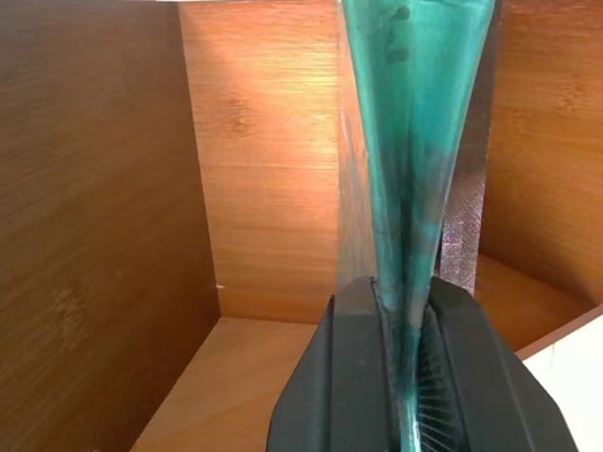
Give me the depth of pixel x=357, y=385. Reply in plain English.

0.065m or so.

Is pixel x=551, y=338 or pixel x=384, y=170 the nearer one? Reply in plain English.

Pixel x=384, y=170 is nearer.

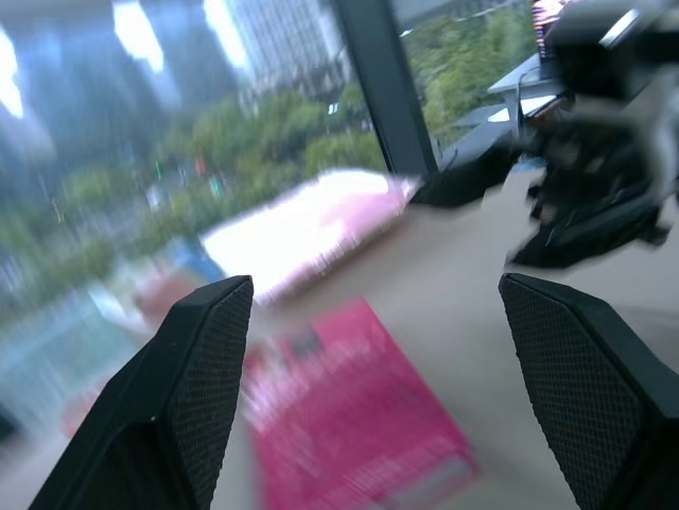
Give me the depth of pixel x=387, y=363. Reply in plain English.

0.336m or so.

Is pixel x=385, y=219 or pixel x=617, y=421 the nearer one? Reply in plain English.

Pixel x=617, y=421 is nearer.

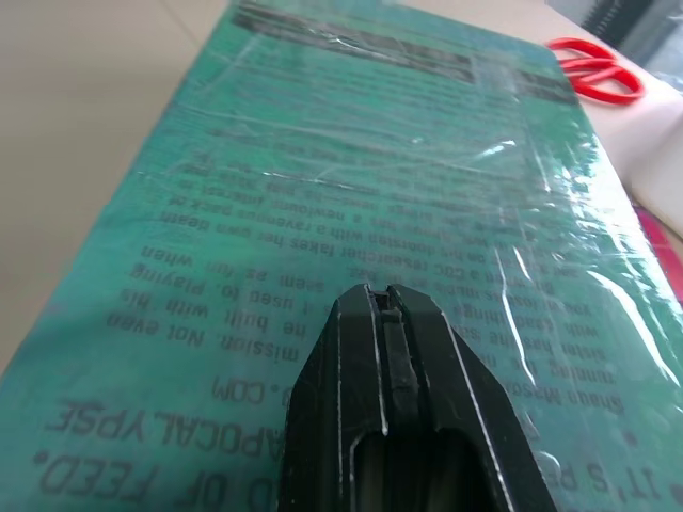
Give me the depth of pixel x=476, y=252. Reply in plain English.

0.123m or so.

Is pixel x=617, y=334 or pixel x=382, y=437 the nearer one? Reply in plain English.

Pixel x=382, y=437 is nearer.

